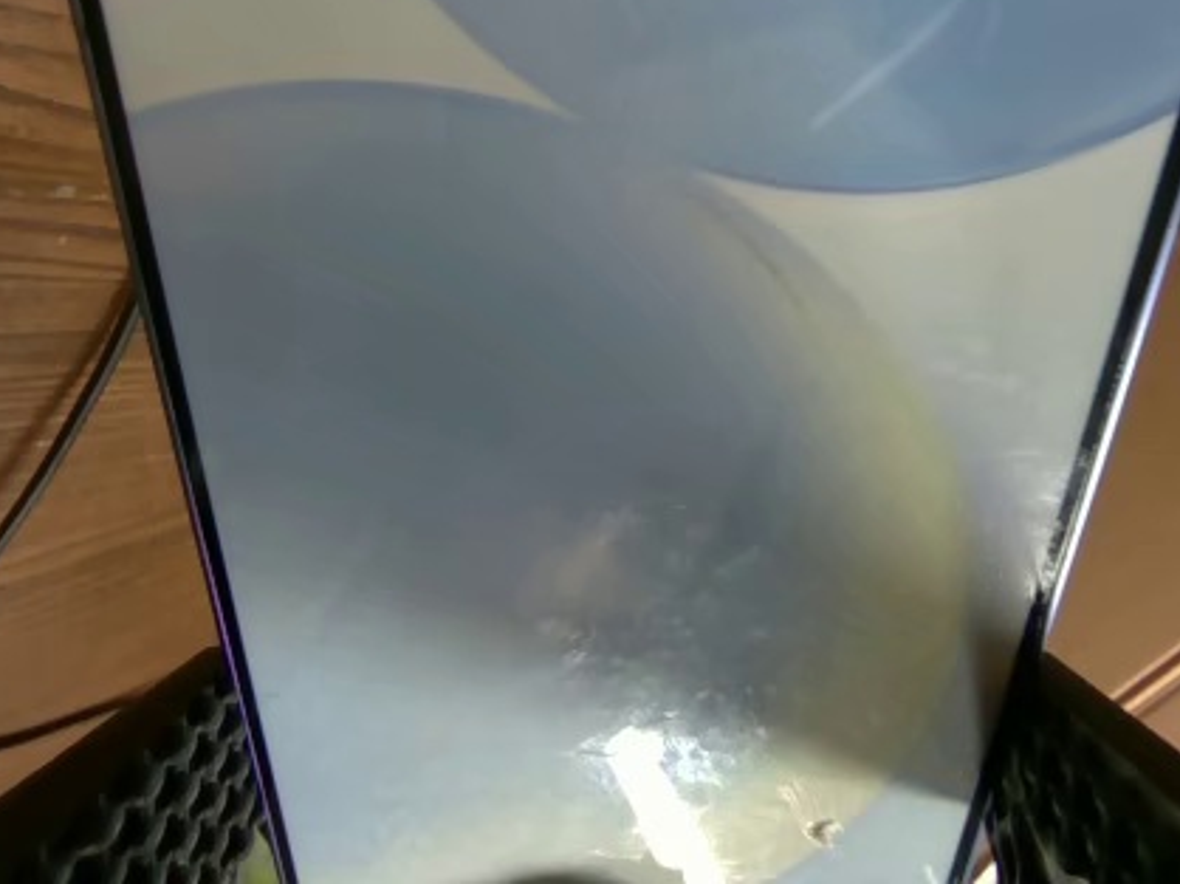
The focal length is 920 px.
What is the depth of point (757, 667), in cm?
8.3
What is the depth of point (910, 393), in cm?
7.0
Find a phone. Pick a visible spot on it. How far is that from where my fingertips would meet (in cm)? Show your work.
Where the fingertips would meet: at (588, 702), depth ≈ 9.5 cm
Phone: at (625, 436), depth ≈ 7.3 cm
Forward = object depth − fingertip depth = 7.3 − 9.5 = -2.2 cm
Right of the fingertips ≈ 0.3 cm
Down from the fingertips ≈ -2.9 cm
Distance = √(forward² + right² + down²) = √((-2.2)² + 0.3² + (-2.9)²) = 3.7 cm
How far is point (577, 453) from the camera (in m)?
0.074
